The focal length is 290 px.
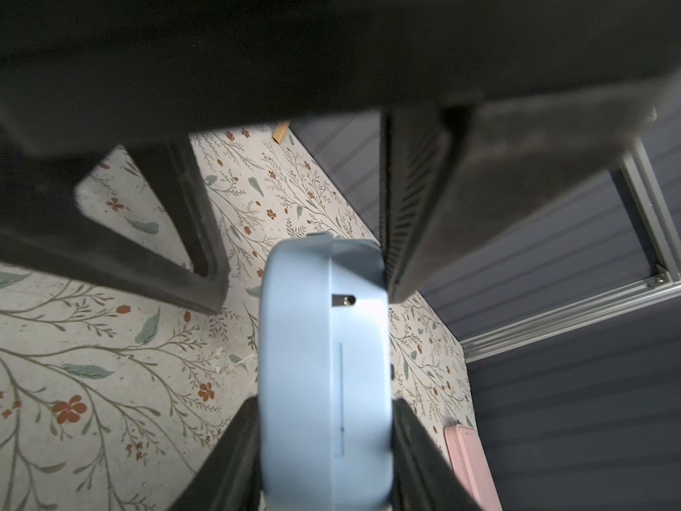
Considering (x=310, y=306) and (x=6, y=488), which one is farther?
(x=6, y=488)

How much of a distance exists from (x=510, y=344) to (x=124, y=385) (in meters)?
0.79

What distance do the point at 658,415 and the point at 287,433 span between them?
0.73 meters

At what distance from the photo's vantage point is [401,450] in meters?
0.08

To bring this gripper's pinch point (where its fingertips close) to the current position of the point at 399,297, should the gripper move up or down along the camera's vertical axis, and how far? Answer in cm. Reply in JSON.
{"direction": "up", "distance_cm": 3.7}

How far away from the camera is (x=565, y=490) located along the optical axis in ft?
1.70

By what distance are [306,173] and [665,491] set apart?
0.73 m

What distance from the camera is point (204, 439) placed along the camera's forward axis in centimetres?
22.3

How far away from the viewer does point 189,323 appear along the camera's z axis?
0.25 metres

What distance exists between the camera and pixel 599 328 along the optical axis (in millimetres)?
655

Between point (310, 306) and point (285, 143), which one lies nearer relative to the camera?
point (310, 306)

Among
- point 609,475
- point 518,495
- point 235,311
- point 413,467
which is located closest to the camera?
point 413,467

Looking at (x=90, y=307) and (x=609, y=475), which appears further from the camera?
(x=609, y=475)

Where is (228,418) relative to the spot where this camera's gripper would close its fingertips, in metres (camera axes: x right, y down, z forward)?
(-0.093, 0.081, 0.148)

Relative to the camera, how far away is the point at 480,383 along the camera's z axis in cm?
74.6

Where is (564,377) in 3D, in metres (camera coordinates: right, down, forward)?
(0.476, 0.242, 0.637)

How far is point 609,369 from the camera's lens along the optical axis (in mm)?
595

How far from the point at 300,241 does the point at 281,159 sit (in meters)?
0.44

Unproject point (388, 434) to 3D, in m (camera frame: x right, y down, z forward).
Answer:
(0.013, 0.047, 0.082)

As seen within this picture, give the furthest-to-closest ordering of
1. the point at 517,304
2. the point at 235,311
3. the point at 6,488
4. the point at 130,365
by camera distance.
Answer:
the point at 517,304, the point at 235,311, the point at 130,365, the point at 6,488

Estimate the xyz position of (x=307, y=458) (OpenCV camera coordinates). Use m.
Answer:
(-0.009, 0.052, 0.080)

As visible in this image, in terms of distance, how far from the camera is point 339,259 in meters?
0.09

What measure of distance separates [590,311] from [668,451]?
247 mm

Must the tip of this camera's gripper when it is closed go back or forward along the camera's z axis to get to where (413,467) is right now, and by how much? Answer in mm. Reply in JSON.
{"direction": "back", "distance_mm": 27}

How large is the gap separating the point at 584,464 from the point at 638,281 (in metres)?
0.36

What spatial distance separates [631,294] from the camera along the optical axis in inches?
24.22

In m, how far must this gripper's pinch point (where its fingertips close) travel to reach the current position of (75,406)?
0.19
